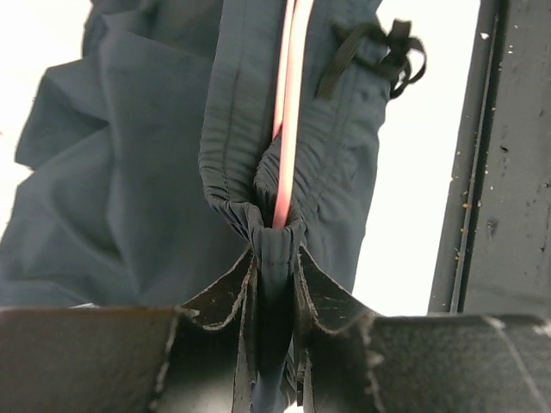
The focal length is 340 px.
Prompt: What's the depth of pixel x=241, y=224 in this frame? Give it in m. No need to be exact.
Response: Approximately 0.12 m

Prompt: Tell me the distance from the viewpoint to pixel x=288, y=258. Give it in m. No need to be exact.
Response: Approximately 0.11 m

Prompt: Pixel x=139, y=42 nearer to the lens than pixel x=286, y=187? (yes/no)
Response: No

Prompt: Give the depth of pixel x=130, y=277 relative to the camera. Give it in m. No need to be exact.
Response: Approximately 0.29 m

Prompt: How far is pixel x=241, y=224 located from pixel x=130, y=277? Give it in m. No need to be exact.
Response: Approximately 0.20 m

